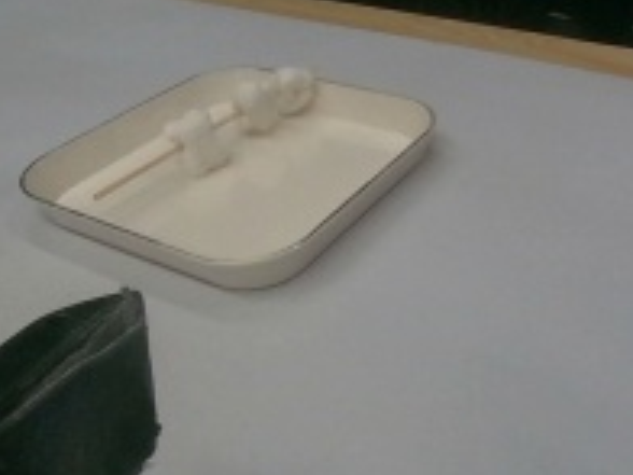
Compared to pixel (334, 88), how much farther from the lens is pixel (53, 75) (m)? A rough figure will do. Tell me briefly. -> Something like 0.10 m.
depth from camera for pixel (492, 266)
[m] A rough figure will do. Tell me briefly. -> About 0.27 m.
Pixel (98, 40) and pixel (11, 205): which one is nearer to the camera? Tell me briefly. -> Pixel (11, 205), I think.
